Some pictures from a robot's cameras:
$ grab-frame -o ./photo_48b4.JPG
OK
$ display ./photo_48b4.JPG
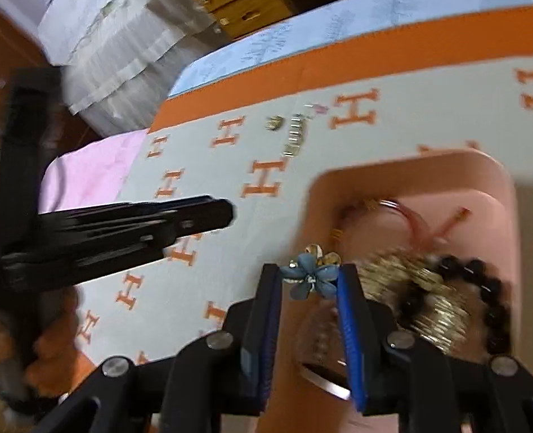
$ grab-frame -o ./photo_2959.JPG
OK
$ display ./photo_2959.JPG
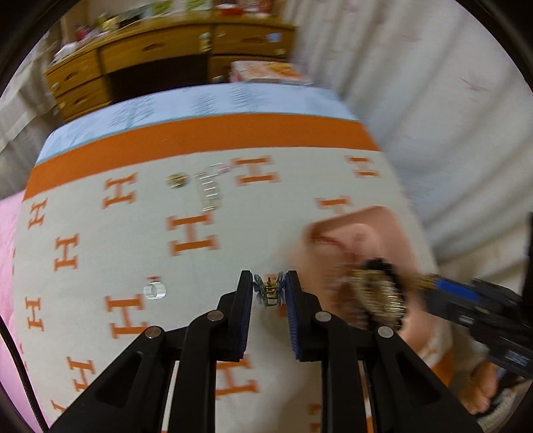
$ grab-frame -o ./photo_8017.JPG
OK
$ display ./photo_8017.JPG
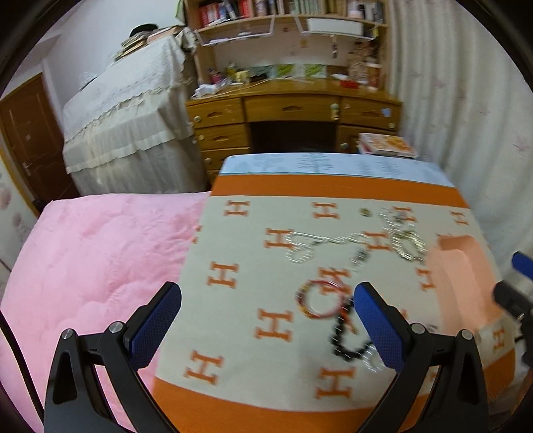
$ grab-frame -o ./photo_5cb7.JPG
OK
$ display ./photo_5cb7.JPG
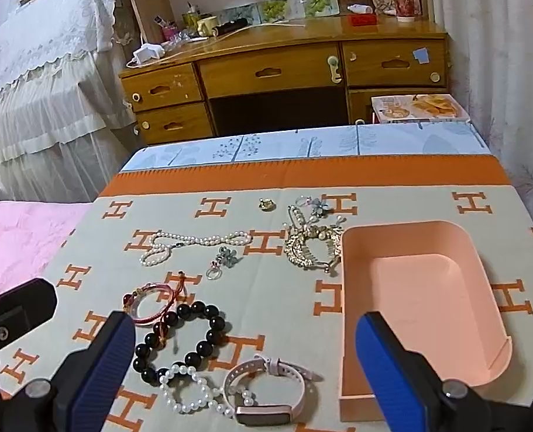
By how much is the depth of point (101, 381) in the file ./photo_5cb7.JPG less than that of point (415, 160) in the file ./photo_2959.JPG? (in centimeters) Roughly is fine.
25 cm

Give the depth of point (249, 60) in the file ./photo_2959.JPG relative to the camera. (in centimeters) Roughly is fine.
67 cm

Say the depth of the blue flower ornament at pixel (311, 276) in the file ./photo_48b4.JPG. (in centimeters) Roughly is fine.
12 cm

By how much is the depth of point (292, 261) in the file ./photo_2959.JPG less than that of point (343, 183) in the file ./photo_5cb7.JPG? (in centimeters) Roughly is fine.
27 cm

